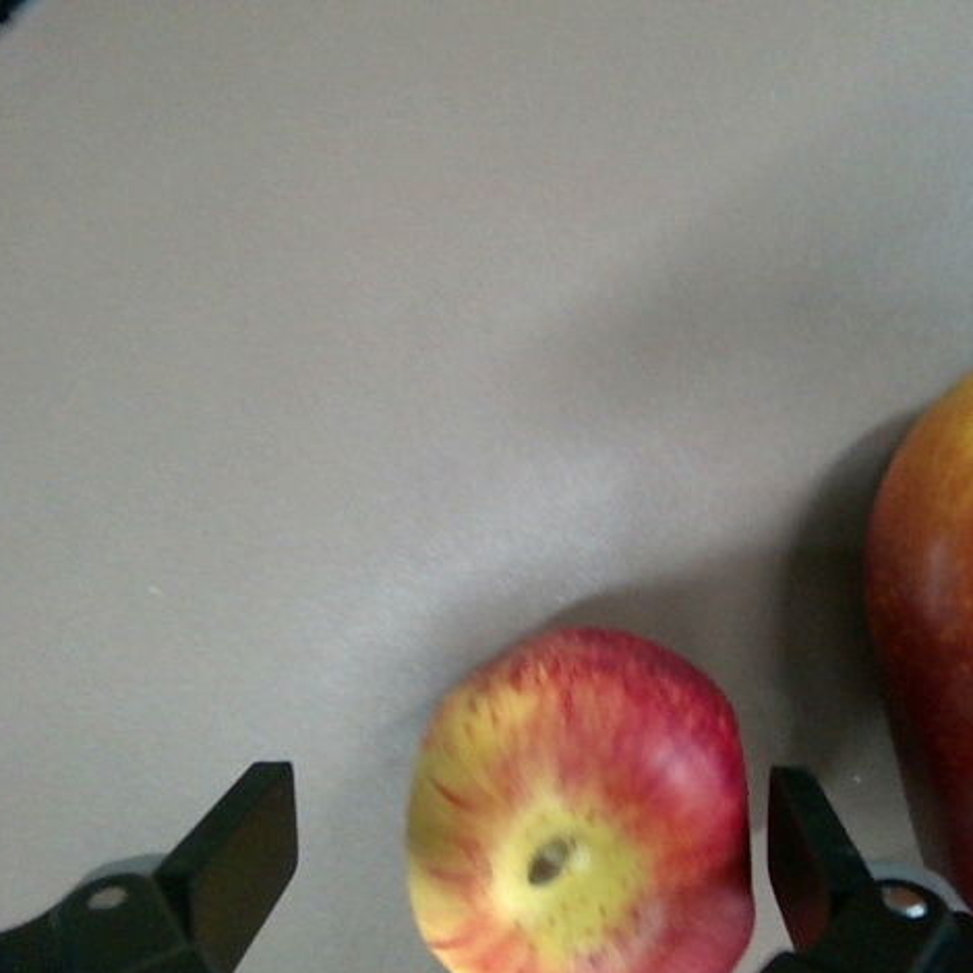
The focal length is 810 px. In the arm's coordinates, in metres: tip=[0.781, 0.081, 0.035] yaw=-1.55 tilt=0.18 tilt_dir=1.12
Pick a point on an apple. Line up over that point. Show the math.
Apple: pixel (578, 837)
Where the gripper would land: (531, 809)
Gap right in the image ≈ 0.014 m
Gap up in the image ≈ 0.006 m (measured parallel to the ground, though from here the point appears below the landing spot)
Image right, in the arm's axes = (cos(yaw), sin(yaw)) = (cos(-1.55), sin(-1.55)) = (0.021, -1.000)
Image up, in the arm's axes = (-sin(yaw), cos(yaw)) = (1.000, 0.021)
Move = gap right × image right + gap up × image up = 0.014 × (0.021, -1.000) + 0.006 × (1.000, 0.021) = (0.006, -0.014) m
Target = tip + move = (0.781, 0.081) + (0.006, -0.014) = (0.787, 0.067) m
Length of the move = √(0.006² + (-0.014)²) = 0.015 m
Already lined up (within 0.02 m)? 0.015 < 0.02, so yes
